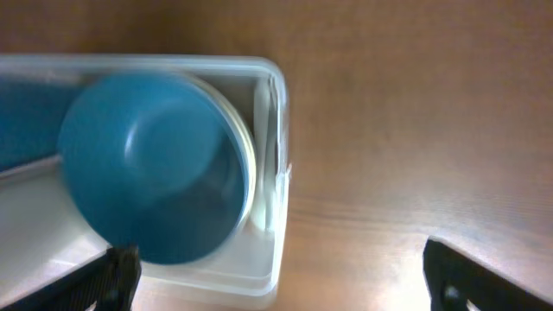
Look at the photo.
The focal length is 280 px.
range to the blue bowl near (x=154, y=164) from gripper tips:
24.1 cm
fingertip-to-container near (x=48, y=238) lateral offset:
left 18.6 cm
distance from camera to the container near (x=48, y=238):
22.8 cm
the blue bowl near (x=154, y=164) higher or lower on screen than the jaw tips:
higher
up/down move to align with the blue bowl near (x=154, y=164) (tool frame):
down 6.2 cm
